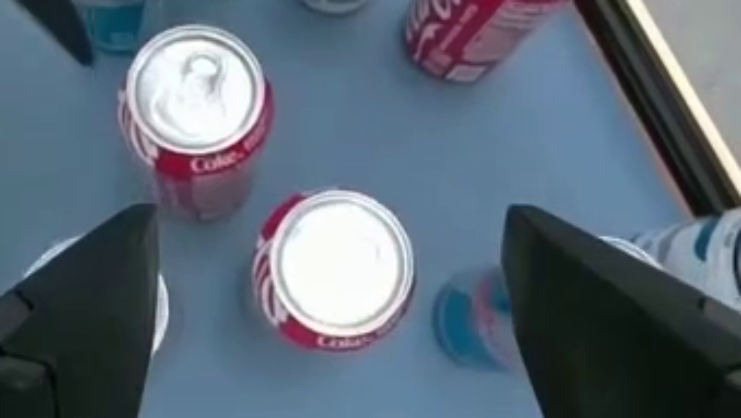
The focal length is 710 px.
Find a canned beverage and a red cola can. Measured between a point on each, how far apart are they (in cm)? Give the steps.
Canned beverage: pixel (333, 259), depth ≈ 26.6 cm
Red cola can: pixel (195, 93), depth ≈ 28.1 cm
Difference across the image ≈ 8.2 cm
Depth difference = 28.1 − 26.6 = 1.5 cm
Distance = √(difference across the image² + depth difference²) = √(8.2² + 1.5²) = 8.3 cm
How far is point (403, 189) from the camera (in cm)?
40.6
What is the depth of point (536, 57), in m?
0.441
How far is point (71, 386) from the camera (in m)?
0.066
